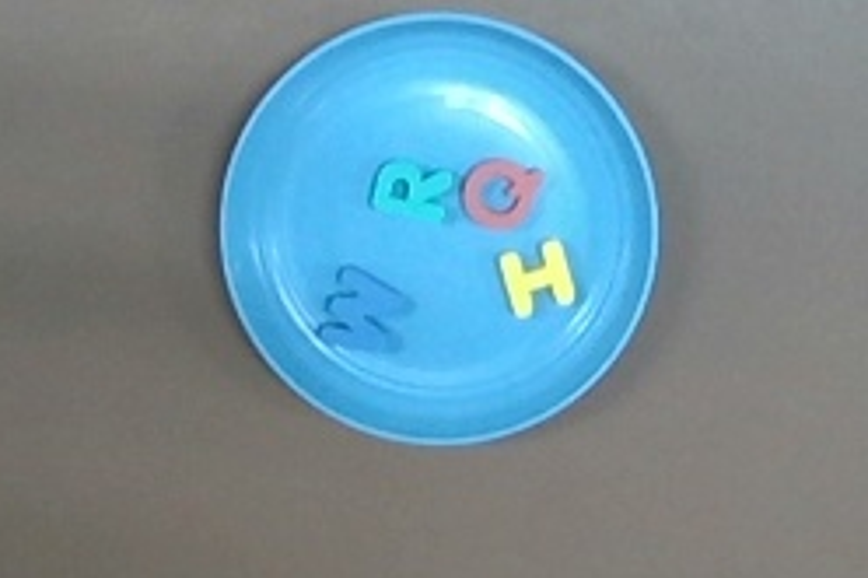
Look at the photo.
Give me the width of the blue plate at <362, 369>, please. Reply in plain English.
From the image, the width of the blue plate at <362, 369> is estimated at 199 mm.
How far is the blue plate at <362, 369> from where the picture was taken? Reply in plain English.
The range from the camera to the blue plate at <362, 369> is 635 mm.
